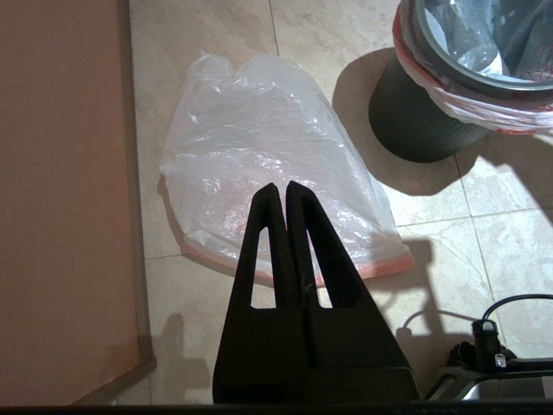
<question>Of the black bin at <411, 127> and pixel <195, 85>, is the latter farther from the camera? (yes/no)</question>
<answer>no</answer>
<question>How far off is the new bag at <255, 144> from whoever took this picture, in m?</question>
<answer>~0.561 meters</answer>
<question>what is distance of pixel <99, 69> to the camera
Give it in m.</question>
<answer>~0.557 meters</answer>
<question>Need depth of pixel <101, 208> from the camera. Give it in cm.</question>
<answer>~49.3 centimeters</answer>
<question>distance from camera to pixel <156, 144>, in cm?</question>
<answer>~70.6 centimeters</answer>
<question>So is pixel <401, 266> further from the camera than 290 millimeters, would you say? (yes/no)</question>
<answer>yes</answer>
